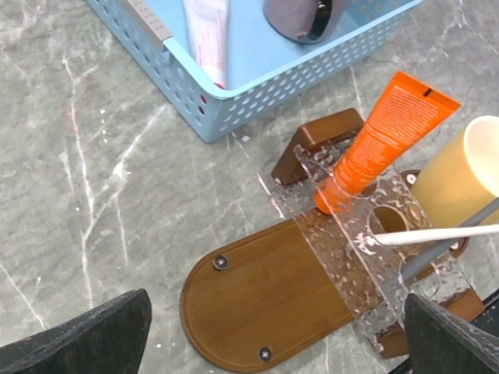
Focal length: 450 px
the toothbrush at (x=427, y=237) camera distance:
31.2cm
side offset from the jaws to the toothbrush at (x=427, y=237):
right 9.9cm
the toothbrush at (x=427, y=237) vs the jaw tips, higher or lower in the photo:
higher
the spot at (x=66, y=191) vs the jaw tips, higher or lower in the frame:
higher
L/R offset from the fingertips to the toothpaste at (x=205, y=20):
left 8.4cm
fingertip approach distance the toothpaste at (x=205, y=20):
37.0cm
